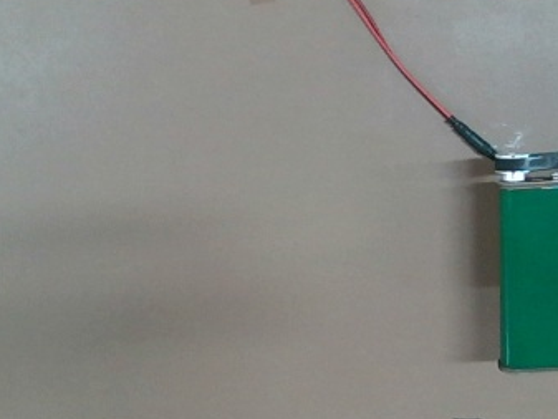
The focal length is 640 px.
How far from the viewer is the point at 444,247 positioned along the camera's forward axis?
1.892 feet

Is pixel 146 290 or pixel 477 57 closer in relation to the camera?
pixel 477 57

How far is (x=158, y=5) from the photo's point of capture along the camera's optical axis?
559 millimetres

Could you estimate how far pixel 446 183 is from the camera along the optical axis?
56.6 cm

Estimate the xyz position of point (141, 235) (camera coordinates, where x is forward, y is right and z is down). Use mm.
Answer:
(598, -126, 24)

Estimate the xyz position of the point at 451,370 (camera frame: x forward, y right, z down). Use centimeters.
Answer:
(59.7, 16.1, 15.0)

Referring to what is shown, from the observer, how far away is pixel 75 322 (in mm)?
618

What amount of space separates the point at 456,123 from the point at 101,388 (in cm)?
41.5

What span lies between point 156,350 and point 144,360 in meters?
0.015

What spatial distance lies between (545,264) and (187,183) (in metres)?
0.313

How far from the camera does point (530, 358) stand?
0.517 m

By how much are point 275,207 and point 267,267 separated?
5.6 centimetres

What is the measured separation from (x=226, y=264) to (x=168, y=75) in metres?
0.178

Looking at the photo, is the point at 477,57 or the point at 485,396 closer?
the point at 477,57

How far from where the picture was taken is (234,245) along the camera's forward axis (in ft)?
1.943

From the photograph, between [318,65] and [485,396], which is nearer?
[318,65]

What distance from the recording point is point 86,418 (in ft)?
2.083

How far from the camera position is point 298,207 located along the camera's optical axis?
22.87 inches

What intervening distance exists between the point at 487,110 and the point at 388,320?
21.0 centimetres

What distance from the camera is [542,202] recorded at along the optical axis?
49.5 cm

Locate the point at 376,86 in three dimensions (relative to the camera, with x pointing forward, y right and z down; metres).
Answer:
(0.556, 0.086, -0.107)
